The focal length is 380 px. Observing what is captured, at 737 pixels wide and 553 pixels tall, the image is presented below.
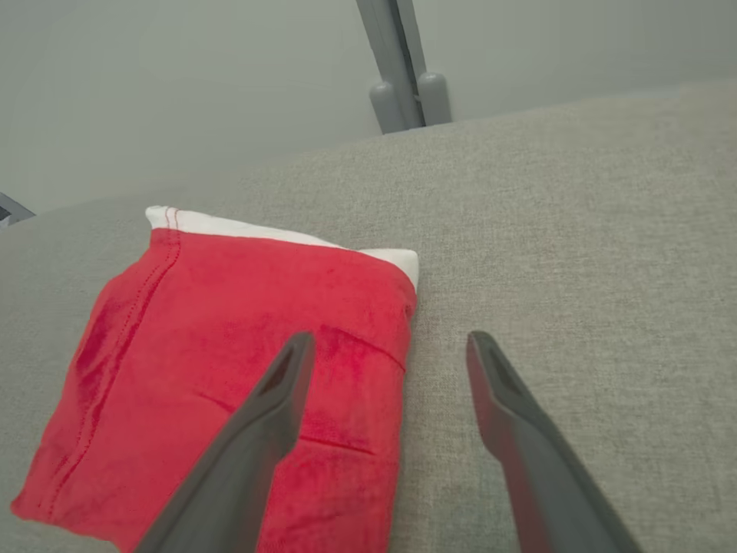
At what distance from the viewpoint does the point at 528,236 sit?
192 millimetres

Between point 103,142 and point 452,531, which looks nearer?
point 452,531

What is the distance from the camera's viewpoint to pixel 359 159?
287mm

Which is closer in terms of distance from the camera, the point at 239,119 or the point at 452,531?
the point at 452,531

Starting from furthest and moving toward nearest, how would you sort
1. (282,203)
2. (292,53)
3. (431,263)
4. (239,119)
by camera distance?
1. (239,119)
2. (292,53)
3. (282,203)
4. (431,263)

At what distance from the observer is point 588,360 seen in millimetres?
148

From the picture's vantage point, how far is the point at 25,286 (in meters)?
0.35

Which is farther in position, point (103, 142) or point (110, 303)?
point (103, 142)

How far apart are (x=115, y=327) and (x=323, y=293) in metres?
0.10

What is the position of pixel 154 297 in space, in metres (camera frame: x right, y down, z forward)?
(-0.101, 0.010, 0.183)

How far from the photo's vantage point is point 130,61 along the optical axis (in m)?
0.59

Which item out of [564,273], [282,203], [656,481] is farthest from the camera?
[282,203]

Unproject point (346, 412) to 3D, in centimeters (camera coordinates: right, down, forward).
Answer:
(-0.8, 5.1, 13.7)

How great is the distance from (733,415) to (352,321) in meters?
0.14

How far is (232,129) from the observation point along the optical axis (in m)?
0.67

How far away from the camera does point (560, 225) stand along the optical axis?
7.46 inches

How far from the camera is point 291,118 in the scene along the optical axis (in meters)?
0.64

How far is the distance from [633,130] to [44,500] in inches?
13.40

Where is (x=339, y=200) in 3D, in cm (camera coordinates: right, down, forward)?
(-1.9, -5.1, 26.1)

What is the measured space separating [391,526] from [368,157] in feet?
0.78

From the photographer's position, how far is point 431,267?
20.0 cm

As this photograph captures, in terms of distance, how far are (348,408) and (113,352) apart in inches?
4.53
